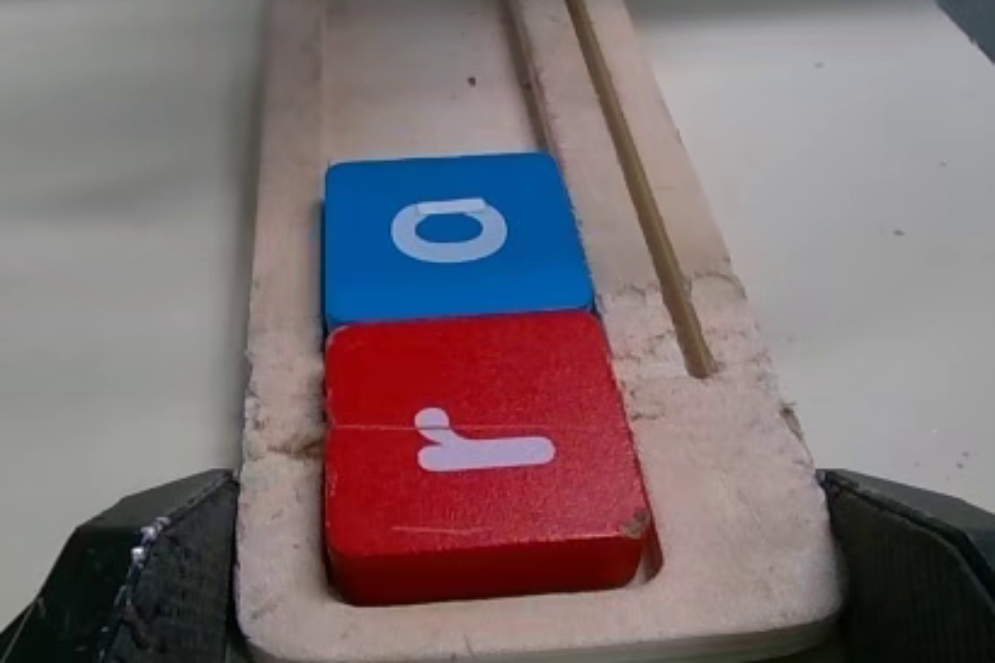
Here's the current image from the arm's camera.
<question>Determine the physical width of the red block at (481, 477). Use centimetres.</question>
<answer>Roughly 3.1 cm</answer>
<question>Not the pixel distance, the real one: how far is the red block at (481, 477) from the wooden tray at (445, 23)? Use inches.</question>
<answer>Roughly 4.0 in</answer>
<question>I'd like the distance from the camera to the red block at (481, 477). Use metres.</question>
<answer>Roughly 0.094 m</answer>
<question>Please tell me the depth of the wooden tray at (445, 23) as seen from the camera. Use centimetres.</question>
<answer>Roughly 16.2 cm</answer>
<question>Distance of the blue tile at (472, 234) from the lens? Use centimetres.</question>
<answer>Roughly 11.8 cm</answer>
